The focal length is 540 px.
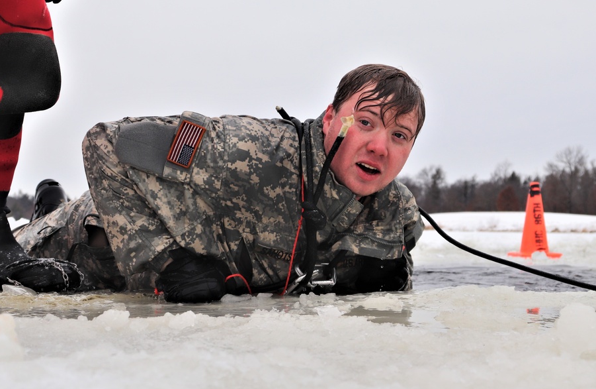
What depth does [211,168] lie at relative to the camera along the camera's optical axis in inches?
88.9

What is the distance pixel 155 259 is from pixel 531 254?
429 cm

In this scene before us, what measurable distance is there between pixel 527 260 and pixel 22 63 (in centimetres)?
442

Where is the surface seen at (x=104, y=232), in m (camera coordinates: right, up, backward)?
(-0.96, -0.19, -2.68)

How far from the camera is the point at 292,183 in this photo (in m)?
2.33

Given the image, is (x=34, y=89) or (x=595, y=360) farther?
(x=34, y=89)

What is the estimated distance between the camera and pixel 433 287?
3163mm

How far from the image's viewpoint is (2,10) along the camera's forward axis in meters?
2.01

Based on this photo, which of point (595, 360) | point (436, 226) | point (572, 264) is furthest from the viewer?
point (572, 264)

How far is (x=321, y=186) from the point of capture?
7.38 ft

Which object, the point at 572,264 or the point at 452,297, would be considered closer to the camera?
the point at 452,297

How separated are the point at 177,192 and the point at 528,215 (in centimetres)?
414

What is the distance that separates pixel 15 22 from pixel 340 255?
63.6 inches

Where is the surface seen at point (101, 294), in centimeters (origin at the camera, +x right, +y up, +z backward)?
(-86, -44, -238)

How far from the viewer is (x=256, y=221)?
2.33 metres

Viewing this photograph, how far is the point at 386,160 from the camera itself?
2.25 meters

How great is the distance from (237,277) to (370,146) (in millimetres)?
792

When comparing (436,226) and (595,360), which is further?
(436,226)

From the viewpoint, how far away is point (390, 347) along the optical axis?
1152 mm

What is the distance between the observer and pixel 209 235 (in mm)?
2246

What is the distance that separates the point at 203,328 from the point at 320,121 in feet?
4.40

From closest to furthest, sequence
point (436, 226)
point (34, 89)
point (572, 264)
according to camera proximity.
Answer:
point (34, 89)
point (436, 226)
point (572, 264)

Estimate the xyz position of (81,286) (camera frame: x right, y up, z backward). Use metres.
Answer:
(-1.06, -0.45, -2.64)
